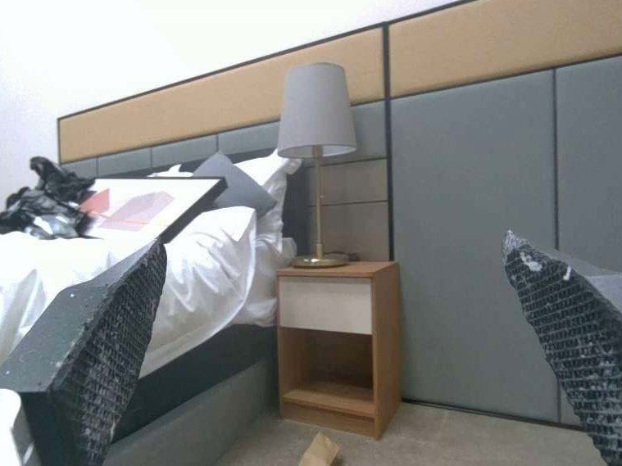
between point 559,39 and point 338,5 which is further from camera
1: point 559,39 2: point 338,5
2
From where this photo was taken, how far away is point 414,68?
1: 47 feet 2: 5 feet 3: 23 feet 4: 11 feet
2
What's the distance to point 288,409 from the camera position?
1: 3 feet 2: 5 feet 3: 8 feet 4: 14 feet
2
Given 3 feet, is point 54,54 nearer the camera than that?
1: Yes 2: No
2
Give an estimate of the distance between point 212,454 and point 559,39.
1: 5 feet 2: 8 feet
1
